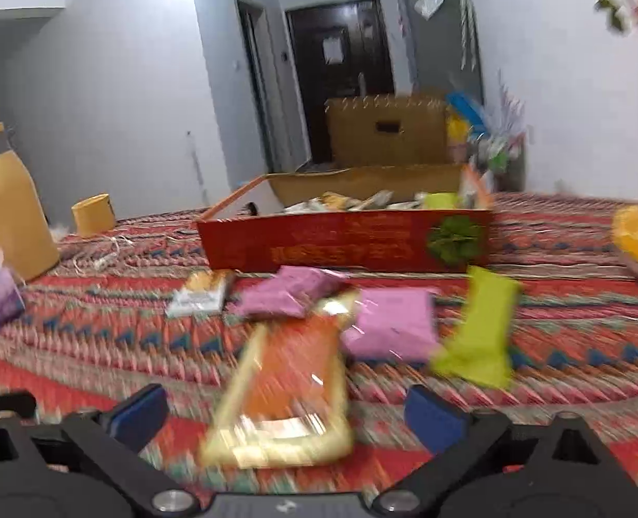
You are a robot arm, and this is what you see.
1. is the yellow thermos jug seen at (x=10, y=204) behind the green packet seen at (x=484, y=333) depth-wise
Yes
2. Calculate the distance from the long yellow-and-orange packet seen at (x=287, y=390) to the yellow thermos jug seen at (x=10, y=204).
62.6 cm
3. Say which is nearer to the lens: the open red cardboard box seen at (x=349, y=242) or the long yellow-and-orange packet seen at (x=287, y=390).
The long yellow-and-orange packet
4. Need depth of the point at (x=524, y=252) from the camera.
41.0 cm
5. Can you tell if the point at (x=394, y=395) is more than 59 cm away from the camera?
No
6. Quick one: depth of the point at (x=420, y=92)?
272.0 cm
